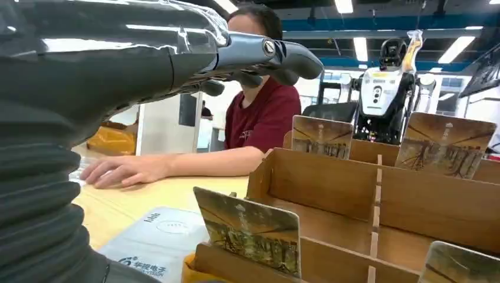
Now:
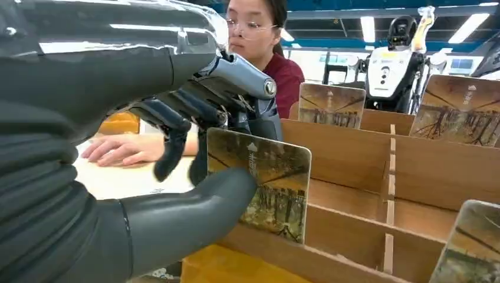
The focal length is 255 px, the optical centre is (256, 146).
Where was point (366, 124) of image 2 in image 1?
[355, 153]
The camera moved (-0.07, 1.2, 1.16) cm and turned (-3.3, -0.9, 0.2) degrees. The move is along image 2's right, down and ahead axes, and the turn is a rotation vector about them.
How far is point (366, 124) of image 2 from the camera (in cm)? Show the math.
Match in image 1: (355, 153)
Lens distortion: small
Without the rotation = (355, 153) rotated by (3.3, 0.9, -0.2) degrees = (360, 138)
Parallax in y = 138 - 124 = 14 px
Pixels from centre = 138 - 146 = -8 px
Depth = (focal length × move down - pixels from centre × move ahead) / parallax = (255 × 1.2 - (-8) × 1.16) / 14 = (306 - (-9.28)) / 14 = 315.28 / 14 = 22.5 cm
